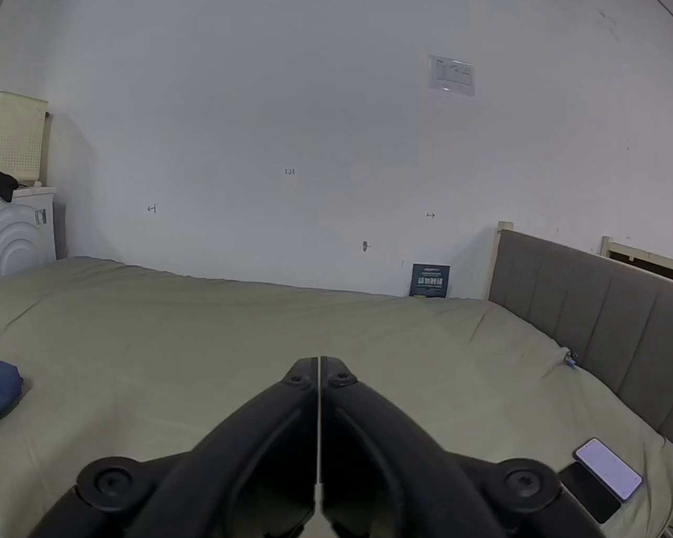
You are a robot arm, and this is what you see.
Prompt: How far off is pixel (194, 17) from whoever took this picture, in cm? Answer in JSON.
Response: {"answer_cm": 93.9}

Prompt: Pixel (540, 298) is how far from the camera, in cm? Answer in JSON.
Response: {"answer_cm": 84.8}

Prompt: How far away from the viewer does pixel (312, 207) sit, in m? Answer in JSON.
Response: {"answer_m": 1.202}

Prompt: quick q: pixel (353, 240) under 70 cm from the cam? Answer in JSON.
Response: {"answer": false}

